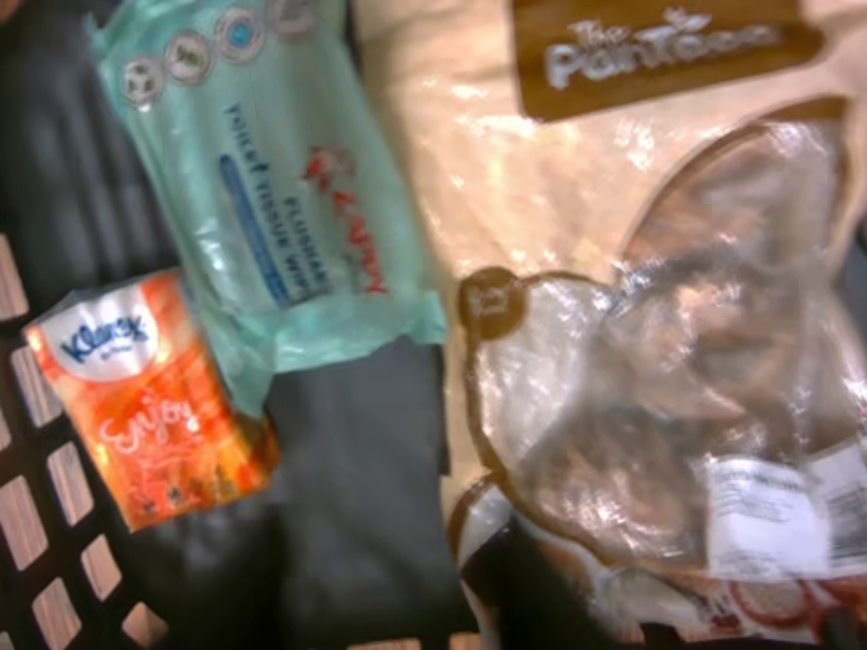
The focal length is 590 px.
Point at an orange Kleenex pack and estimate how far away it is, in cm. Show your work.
Position in the image: (186, 457)
Opposite edges: (96, 291), (214, 504)
Span in the image = √((214 - 96)² + (504 - 291)²) = 244 px
Actual span ≈ 7.6 cm
Depth = focal length · actual span / span in the image = 590 · 7.6 / 244 = 18.4 cm
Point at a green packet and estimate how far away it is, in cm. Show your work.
Position in the image: (233, 89)
Opposite edges: (167, 216), (381, 135)
Span in the image = √((381 - 167)² + (216 - 135)²) = 229 px
Actual span ≈ 6.6 cm
Depth = focal length · actual span / span in the image = 590 · 6.6 / 229 = 17.0 cm
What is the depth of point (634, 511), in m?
0.176
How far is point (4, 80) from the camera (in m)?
0.176
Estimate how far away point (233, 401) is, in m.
0.186
